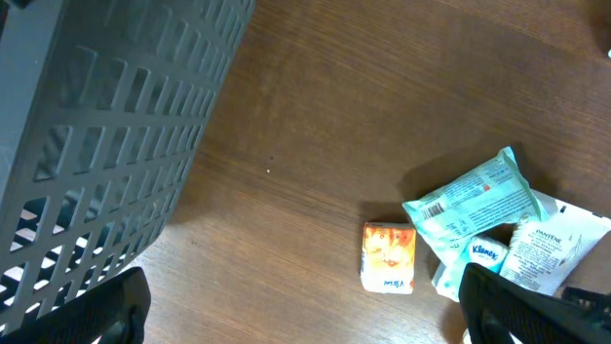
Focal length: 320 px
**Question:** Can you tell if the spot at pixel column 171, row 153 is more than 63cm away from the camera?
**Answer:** no

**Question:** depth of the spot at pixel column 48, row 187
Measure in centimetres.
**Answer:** 15.3cm

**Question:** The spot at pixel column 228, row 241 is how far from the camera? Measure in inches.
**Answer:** 15.3in

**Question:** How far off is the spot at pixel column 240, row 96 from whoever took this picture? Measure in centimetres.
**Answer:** 37.1cm

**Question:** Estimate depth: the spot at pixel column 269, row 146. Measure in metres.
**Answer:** 0.373m

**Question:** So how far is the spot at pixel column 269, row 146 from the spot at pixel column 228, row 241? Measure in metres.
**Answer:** 0.127m

